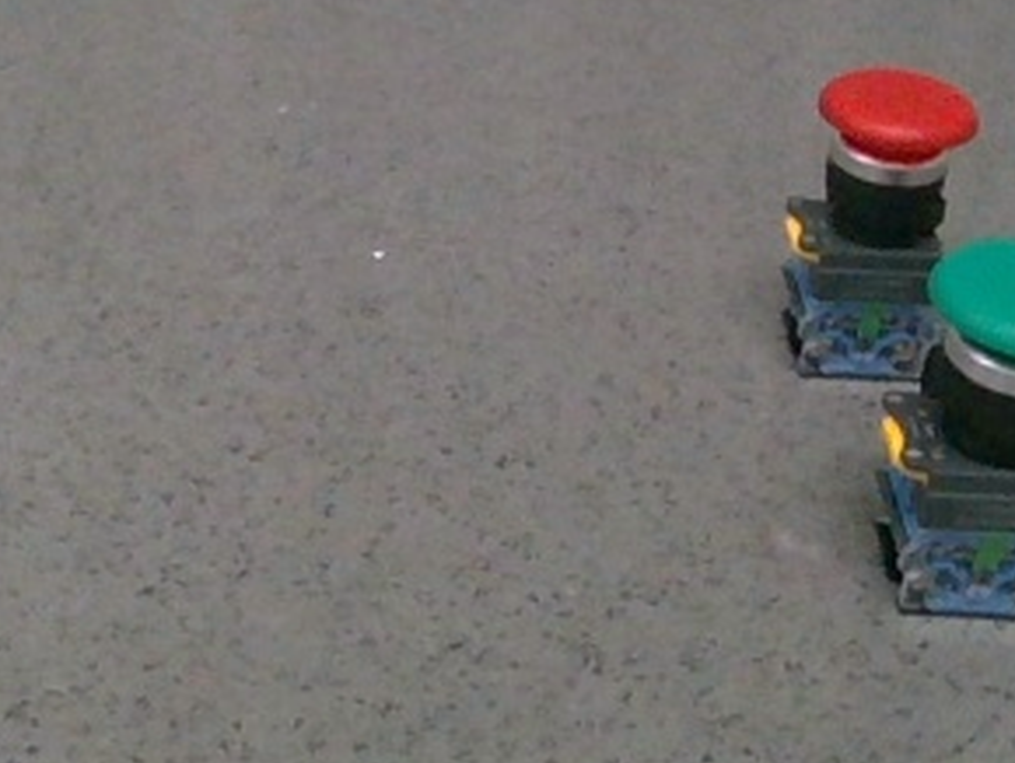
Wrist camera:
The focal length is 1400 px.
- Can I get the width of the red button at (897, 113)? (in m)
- Around 0.036 m
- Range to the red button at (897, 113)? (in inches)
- Around 13.2 in
